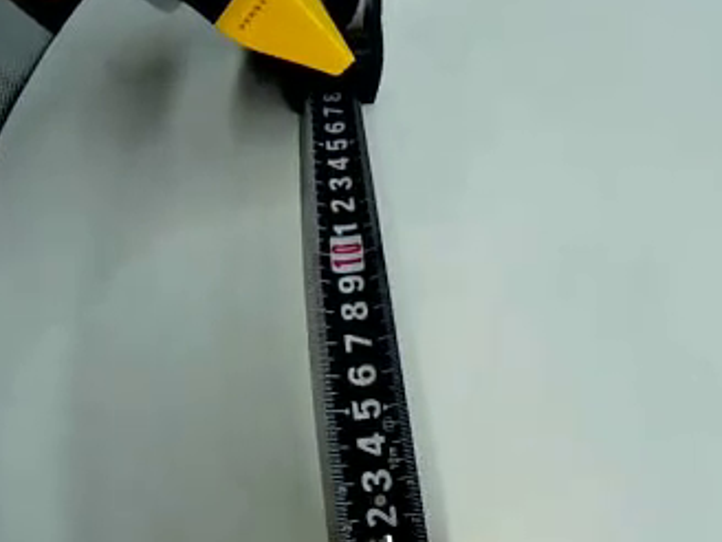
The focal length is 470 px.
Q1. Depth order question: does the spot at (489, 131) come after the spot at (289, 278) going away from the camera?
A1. Yes

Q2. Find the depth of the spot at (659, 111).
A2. Around 201 millimeters

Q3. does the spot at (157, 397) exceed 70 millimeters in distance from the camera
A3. Yes

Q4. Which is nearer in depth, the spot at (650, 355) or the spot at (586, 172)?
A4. The spot at (650, 355)

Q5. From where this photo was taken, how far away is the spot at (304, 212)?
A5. Around 165 millimeters

